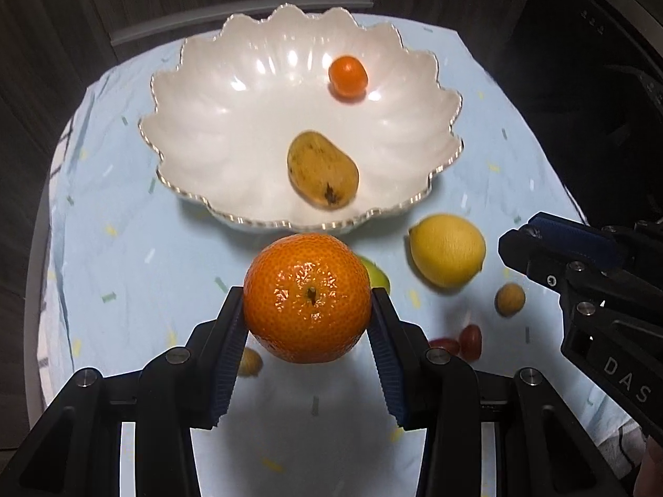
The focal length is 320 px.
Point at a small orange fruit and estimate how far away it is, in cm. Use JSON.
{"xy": [306, 287], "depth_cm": 9.8}
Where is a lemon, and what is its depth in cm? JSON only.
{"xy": [446, 246], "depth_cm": 21.6}
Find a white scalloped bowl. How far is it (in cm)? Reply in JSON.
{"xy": [245, 90], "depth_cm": 33.4}
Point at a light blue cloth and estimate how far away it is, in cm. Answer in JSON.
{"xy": [309, 450], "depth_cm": 18.6}
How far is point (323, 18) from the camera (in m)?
0.328
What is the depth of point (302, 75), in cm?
34.6
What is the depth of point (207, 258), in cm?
25.6
